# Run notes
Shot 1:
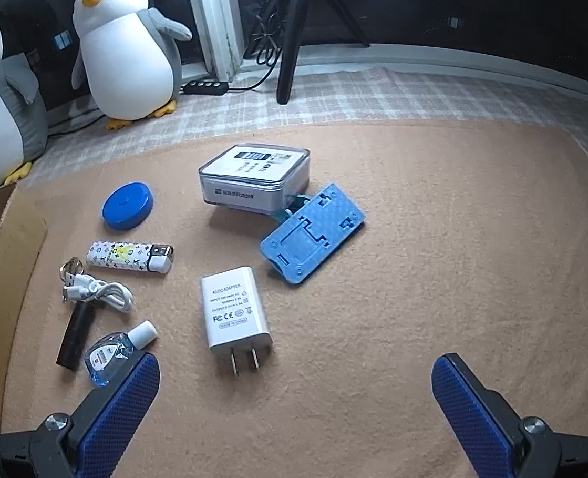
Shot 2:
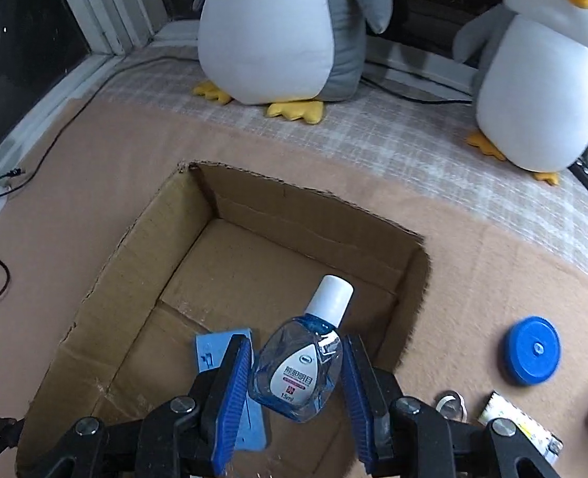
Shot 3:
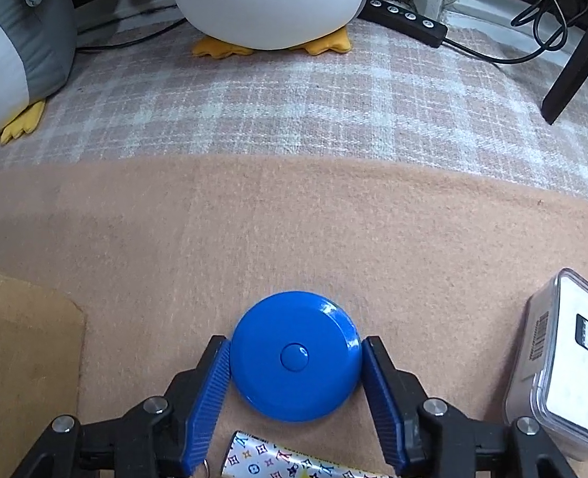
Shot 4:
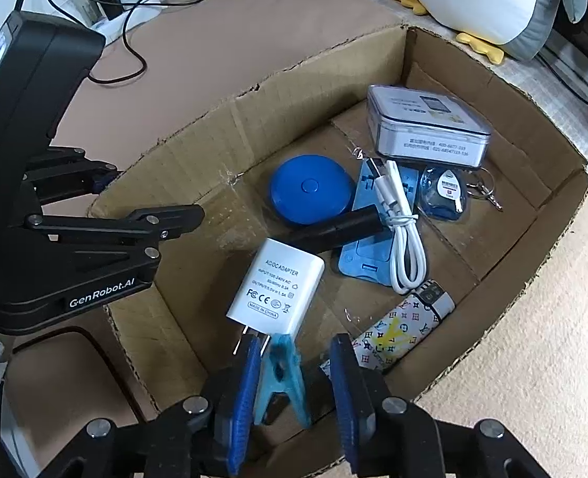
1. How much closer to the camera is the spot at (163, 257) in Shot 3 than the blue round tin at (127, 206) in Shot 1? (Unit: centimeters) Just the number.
11.3
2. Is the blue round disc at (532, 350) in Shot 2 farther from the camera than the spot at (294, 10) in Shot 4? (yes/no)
no
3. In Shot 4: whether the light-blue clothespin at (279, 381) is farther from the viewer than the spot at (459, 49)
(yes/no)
no
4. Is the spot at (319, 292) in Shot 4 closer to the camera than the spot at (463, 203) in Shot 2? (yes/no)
yes
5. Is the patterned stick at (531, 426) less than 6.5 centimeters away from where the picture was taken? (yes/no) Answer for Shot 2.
no
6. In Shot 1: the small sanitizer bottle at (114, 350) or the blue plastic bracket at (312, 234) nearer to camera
small sanitizer bottle
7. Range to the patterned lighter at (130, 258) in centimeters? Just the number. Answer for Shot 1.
22.6
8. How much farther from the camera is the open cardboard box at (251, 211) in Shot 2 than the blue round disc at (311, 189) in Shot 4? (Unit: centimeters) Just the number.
3.4
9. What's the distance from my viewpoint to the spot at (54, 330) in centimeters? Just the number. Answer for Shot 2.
22.2
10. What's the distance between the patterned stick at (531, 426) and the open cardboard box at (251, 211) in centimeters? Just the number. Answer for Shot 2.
25.0
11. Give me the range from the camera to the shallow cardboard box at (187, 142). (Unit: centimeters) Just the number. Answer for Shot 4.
17.1
